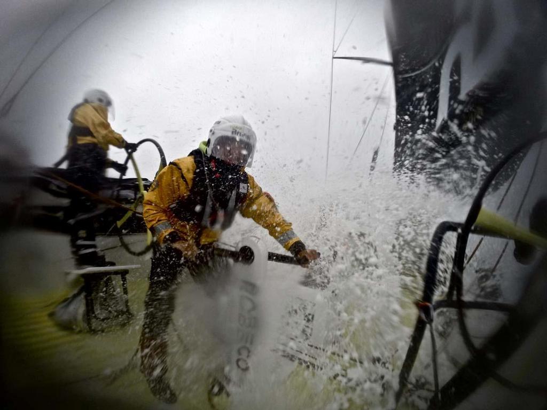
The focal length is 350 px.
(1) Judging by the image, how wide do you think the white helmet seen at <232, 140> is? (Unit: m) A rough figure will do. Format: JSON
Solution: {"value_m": 0.3}
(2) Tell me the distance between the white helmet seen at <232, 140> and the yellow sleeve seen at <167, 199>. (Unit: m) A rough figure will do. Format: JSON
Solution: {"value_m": 0.6}
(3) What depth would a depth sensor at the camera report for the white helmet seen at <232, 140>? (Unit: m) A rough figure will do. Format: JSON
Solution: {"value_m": 2.1}
